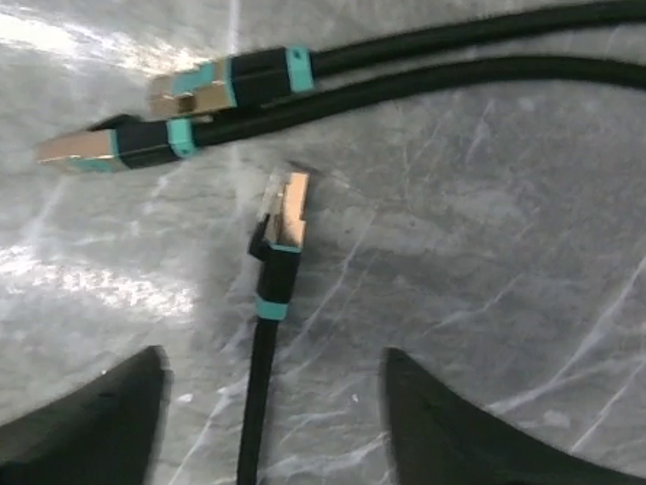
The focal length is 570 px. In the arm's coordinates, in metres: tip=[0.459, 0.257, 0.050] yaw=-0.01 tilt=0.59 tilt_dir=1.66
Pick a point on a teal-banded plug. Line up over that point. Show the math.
Teal-banded plug: pixel (257, 77)
Spot straight below the gripper: (281, 327)
Error right in the image ≈ -0.005 m
Error up in the image ≈ 0.071 m
Image right, in the arm's axes = (cos(yaw), sin(yaw)) = (cos(-0.01), sin(-0.01)) = (1.000, -0.010)
Image up, in the arm's axes = (-sin(yaw), cos(yaw)) = (0.010, 1.000)
Move = error right × image right + error up × image up = -0.005 × (1.000, -0.010) + 0.071 × (0.010, 1.000) = (-0.004, 0.071) m
Goal = tip + move = (0.459, 0.257) + (-0.004, 0.071) = (0.455, 0.328) m
Length of the move = √((-0.004)² + 0.071²) = 0.071 m
Lined up already (within 0.02 m)? 0.071 ≥ 0.02, so no
